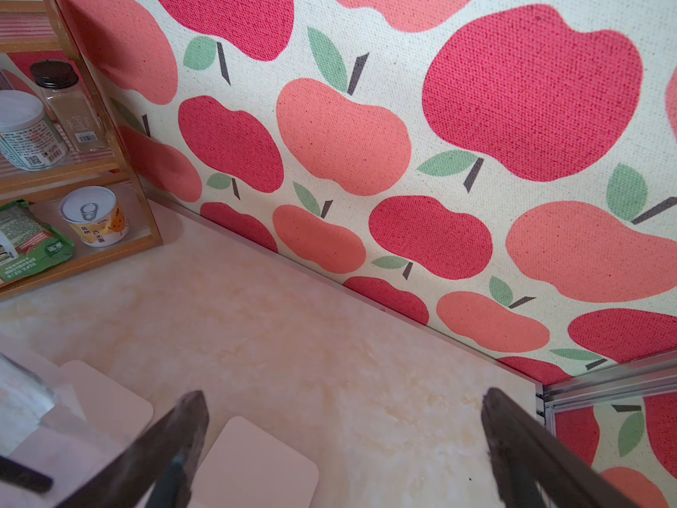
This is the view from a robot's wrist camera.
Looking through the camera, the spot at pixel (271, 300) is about 531 millimeters away.
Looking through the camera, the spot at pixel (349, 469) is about 420 millimeters away.
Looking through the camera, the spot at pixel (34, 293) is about 461 millimeters away.
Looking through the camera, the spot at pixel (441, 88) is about 301 millimeters away.
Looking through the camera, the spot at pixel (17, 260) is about 447 millimeters away.
